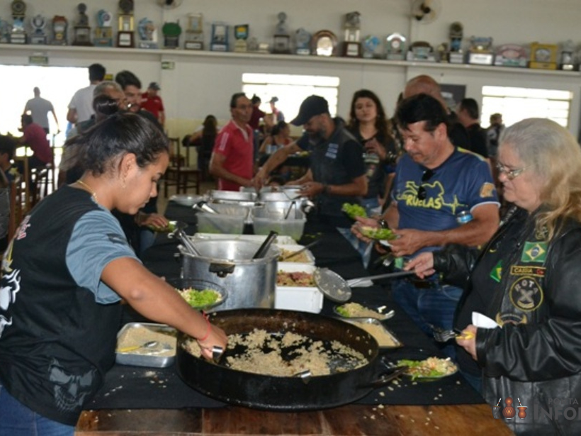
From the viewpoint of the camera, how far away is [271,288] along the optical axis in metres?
2.11

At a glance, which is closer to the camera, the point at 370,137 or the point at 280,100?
the point at 370,137

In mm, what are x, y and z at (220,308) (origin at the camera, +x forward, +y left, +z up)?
(2053, 204, -263)

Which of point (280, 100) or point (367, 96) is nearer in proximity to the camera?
point (367, 96)

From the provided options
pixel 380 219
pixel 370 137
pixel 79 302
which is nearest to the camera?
pixel 79 302

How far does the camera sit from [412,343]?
2.11 meters

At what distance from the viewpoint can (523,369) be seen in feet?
5.67

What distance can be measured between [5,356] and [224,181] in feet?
12.2

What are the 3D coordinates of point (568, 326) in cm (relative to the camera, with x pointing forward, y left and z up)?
(169, -67, -26)

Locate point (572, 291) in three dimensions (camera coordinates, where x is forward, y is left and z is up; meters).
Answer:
(1.69, -0.68, -0.18)

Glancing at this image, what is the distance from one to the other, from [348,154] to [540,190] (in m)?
2.59

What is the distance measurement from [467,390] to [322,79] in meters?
11.3

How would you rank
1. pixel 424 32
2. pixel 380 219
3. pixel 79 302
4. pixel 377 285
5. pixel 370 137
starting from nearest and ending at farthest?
pixel 79 302
pixel 377 285
pixel 380 219
pixel 370 137
pixel 424 32

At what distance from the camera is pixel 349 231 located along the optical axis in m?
4.01

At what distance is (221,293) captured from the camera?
6.56 ft

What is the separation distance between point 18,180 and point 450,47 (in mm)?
9524

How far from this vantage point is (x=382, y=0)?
1260cm

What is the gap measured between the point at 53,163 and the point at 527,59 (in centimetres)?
864

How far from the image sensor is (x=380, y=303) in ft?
8.21

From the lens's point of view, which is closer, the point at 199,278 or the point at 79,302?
the point at 79,302

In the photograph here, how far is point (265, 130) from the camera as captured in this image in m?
11.3

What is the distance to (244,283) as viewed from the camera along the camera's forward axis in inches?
79.5

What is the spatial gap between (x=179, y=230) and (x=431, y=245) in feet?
3.55
